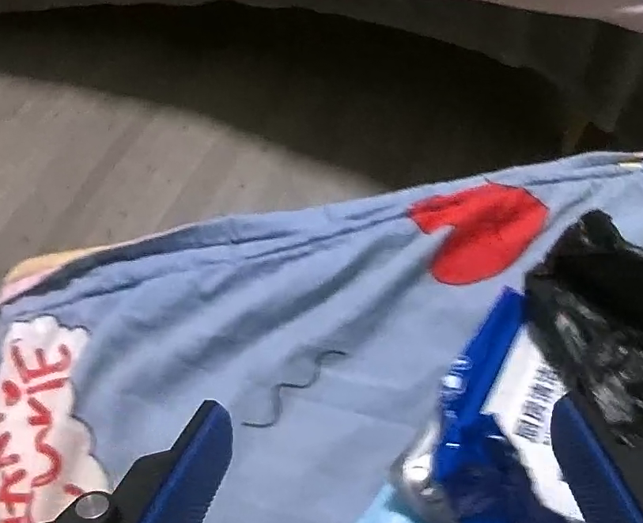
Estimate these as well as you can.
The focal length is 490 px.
<question>Find the depth of the spot at pixel (x=68, y=339). Answer in a sentence.</question>
<answer>That's 233 millimeters.</answer>
<question>Say the depth of the spot at pixel (x=450, y=20). Tell me briefly.</question>
<answer>Estimated at 508 millimeters.</answer>
<question>How much is the distance from the spot at pixel (x=450, y=20) to the spot at pixel (x=448, y=304)? Tell me briefly.</question>
<answer>About 405 millimeters.</answer>
<question>Does the spot at pixel (x=400, y=234) fall at a range of less than 200 millimeters from the camera? True or false?</question>
<answer>false</answer>
